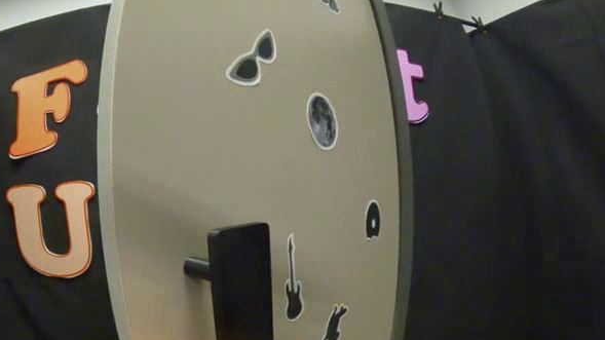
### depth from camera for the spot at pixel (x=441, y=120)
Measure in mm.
The camera is 419 millimeters from the spot at pixel (x=441, y=120).

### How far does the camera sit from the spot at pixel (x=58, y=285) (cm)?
Depth: 29.0 centimeters.

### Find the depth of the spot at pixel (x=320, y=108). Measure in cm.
Depth: 14.4 centimeters.

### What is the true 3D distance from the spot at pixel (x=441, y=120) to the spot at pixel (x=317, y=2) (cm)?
Estimated: 32.2 centimeters.

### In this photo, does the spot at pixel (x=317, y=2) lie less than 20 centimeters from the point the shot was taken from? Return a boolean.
True

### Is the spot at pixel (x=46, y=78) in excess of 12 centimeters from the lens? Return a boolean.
True

